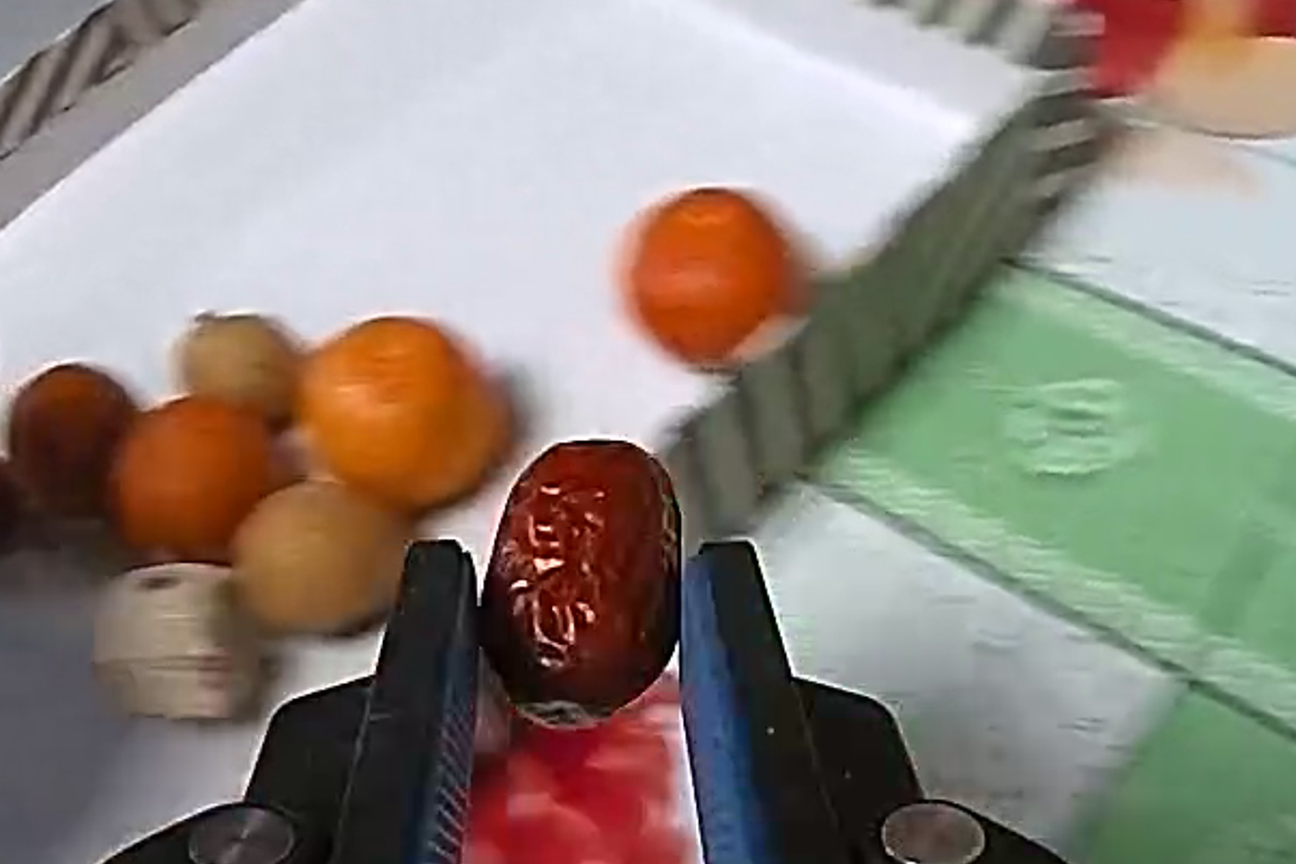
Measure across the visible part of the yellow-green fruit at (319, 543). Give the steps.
Physical size ≈ 2.6 cm
Endpoints: (319, 480), (319, 632)
Size in the image = 632 − 480 = 152 px
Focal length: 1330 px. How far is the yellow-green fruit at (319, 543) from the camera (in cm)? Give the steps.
Depth = focal length × physical size / size in the image = 1330 × 2.6 / 152 = 22.8 cm
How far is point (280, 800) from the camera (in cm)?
8.4
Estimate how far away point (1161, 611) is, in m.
0.180
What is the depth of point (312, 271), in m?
0.294
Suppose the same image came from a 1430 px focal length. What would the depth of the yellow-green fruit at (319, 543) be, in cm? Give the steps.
Depth = focal length × physical size / size in the image = 1430 × 2.6 / 152 = 24.5 cm
